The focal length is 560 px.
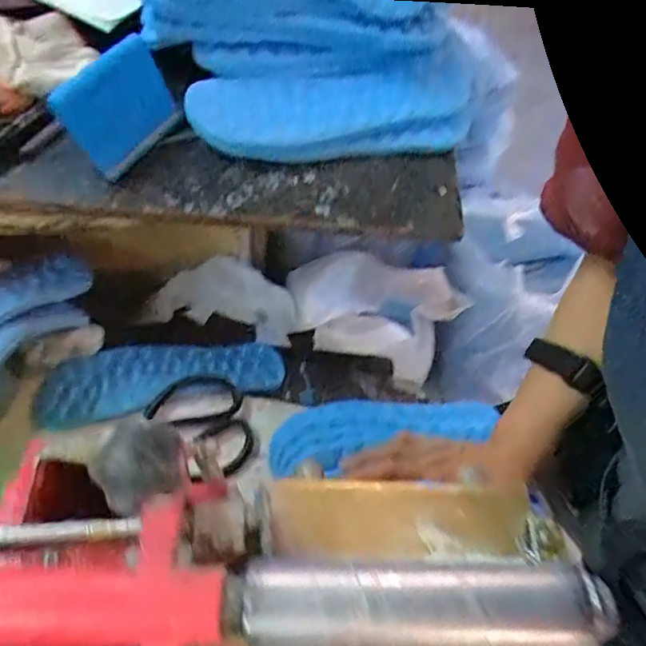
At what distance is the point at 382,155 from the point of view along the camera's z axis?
518 millimetres

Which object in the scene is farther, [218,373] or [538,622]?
[218,373]

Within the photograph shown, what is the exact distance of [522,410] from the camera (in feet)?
1.639

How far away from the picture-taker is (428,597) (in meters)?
0.254

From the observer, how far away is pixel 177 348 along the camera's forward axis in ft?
1.950

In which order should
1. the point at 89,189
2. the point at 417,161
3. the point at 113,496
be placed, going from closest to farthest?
1. the point at 113,496
2. the point at 89,189
3. the point at 417,161

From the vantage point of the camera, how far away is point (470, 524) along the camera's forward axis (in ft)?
1.058

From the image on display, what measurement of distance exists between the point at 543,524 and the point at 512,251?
81.0cm

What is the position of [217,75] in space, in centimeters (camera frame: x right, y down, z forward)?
(-9.9, -23.1, 52.1)

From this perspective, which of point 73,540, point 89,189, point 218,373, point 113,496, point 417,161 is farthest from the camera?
point 218,373

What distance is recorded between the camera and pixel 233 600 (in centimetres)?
25.0

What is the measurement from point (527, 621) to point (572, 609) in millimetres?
22

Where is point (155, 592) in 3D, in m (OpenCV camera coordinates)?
(-0.076, 0.122, 0.252)

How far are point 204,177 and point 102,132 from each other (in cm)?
14.6

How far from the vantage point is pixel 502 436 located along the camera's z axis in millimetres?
496

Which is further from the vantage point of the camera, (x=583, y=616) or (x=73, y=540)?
(x=73, y=540)

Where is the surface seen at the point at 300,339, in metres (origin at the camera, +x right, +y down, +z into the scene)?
(-0.026, 0.019, 0.642)

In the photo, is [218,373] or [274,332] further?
[274,332]

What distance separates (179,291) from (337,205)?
23.9cm

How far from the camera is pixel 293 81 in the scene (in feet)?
1.742

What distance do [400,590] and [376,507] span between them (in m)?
0.073

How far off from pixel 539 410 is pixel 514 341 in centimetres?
46.9

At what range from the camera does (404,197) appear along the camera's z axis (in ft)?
1.658
